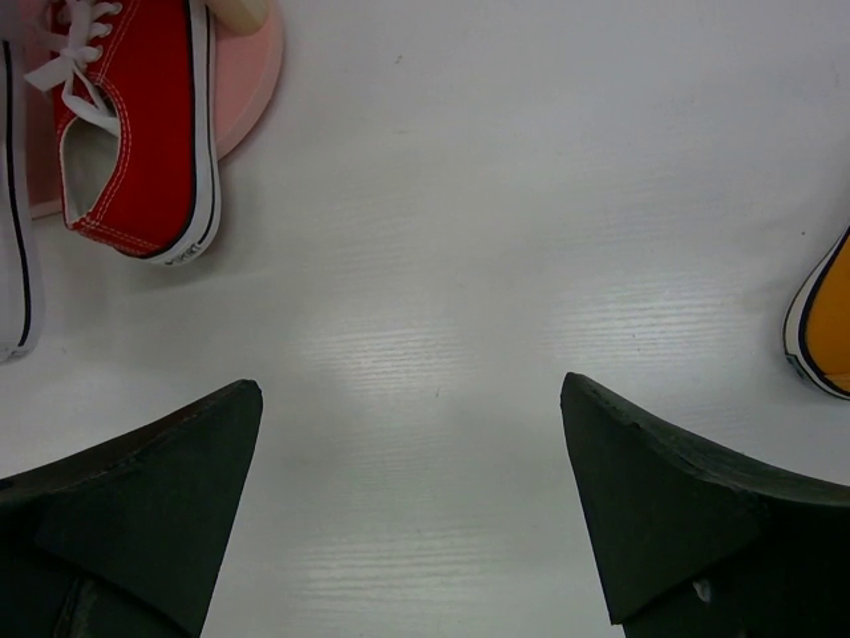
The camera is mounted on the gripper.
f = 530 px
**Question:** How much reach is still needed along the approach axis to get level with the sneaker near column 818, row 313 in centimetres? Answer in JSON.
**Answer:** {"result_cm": 7.6}

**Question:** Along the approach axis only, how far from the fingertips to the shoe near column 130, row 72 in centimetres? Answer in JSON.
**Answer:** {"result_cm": 19.6}

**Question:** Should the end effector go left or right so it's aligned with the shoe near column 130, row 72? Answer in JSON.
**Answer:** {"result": "left"}

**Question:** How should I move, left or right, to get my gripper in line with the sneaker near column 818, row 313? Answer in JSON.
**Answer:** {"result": "right"}

